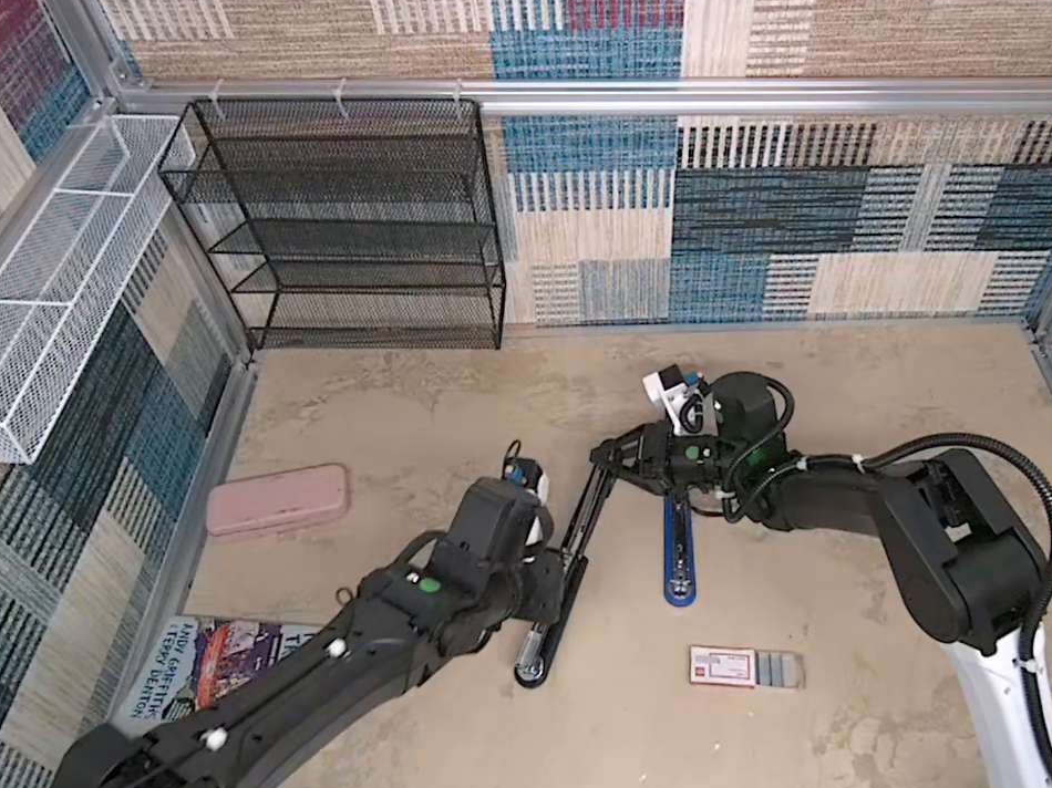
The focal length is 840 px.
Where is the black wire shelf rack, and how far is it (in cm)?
(337, 225), 113.5 cm
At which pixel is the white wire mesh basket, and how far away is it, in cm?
(13, 366), 73.2 cm
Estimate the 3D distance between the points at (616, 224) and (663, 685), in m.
0.605
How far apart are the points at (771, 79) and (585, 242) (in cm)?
32.9
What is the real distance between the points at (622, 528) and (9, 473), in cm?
63.0
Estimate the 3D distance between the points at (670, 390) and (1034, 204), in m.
0.586
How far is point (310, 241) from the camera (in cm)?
114.2
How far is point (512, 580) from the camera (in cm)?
73.0
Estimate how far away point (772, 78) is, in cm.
98.7
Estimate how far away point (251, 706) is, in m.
0.486
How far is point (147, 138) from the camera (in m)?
0.944
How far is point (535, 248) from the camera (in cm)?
117.2
